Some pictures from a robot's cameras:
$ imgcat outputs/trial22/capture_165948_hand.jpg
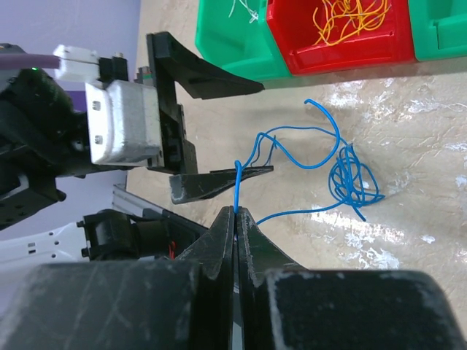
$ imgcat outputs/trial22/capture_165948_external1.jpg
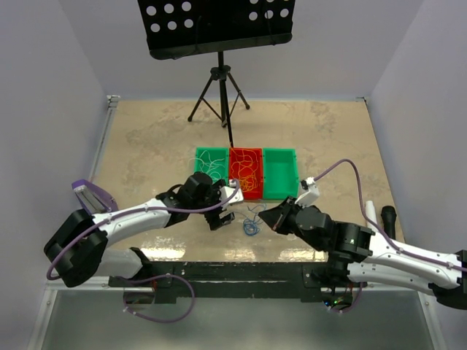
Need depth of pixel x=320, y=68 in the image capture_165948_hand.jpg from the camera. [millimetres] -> Approx. 280 millimeters.
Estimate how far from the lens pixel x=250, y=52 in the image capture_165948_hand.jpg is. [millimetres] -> Approx. 391 millimeters.
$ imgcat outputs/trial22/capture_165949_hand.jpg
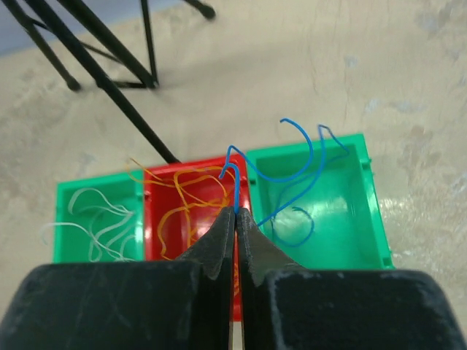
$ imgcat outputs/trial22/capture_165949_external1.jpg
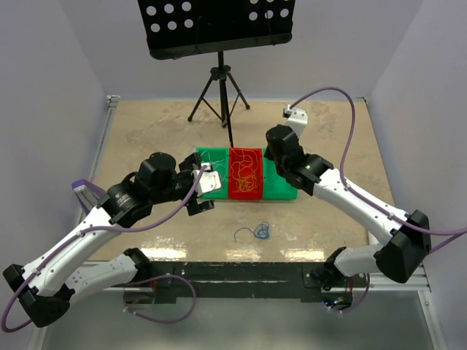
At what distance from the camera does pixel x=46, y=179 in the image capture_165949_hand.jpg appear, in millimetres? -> Approx. 458 millimeters.
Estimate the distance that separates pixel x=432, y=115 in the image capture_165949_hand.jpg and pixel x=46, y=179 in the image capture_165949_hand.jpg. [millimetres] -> Approx. 564 millimeters.
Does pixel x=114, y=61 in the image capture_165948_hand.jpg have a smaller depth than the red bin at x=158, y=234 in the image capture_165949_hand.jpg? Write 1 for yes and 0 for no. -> 1
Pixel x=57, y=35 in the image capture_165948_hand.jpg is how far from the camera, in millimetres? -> Approx. 625 millimeters.
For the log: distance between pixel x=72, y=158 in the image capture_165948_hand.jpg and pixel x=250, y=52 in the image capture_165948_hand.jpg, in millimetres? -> Approx. 270 millimeters.
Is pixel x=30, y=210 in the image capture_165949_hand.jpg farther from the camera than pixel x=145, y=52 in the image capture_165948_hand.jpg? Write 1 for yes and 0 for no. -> 0
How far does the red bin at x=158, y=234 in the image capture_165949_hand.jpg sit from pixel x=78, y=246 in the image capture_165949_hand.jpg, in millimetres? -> Approx. 123 millimeters.
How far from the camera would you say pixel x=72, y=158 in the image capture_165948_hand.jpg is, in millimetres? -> Approx. 230 millimeters.
